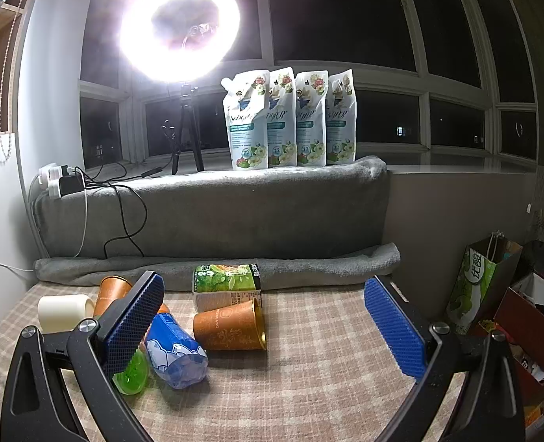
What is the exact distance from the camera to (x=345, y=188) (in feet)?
1.341

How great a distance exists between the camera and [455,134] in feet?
3.646

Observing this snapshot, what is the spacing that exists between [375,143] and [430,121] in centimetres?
38.1

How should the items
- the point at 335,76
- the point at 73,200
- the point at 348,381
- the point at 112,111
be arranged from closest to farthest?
the point at 348,381 < the point at 73,200 < the point at 335,76 < the point at 112,111

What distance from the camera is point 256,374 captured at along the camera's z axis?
24.8 centimetres

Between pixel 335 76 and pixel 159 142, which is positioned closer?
pixel 335 76

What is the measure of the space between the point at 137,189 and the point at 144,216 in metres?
0.053

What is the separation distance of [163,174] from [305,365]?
0.479 metres

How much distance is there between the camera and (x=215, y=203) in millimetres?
408

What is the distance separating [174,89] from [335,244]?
1.038 meters

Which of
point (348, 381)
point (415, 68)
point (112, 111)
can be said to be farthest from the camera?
point (415, 68)

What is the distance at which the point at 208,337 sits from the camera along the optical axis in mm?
269

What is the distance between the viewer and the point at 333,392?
8.40 inches

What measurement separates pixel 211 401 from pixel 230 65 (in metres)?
1.201

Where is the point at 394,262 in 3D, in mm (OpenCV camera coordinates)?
(214, 74, 381)

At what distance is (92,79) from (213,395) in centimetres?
111.4

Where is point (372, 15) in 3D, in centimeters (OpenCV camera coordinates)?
(57.4, -111.5, 88.6)

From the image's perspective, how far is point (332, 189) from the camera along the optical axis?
409mm

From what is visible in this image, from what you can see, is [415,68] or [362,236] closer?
[362,236]

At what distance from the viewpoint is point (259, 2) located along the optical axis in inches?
32.58

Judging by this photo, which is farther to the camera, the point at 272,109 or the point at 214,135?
the point at 214,135

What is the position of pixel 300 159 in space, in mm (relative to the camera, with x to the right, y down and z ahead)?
(62, -134, 519)

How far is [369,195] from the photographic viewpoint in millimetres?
414
